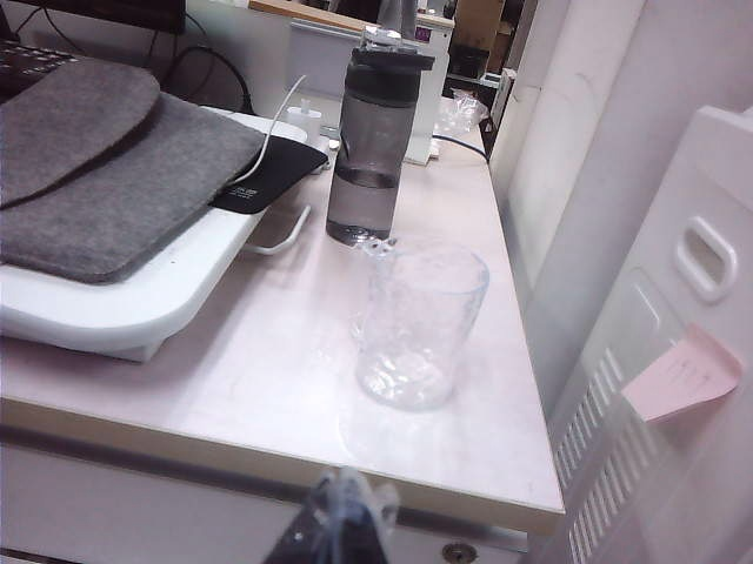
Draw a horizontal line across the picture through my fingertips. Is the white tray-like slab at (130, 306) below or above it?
The white tray-like slab at (130, 306) appears above the fingertips in the picture.
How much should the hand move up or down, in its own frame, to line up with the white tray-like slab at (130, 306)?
Move the gripper 3.5 inches down.
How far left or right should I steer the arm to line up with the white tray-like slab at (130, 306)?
Close to 5.7 inches left.
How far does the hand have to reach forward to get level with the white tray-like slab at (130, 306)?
Still 8.2 inches.
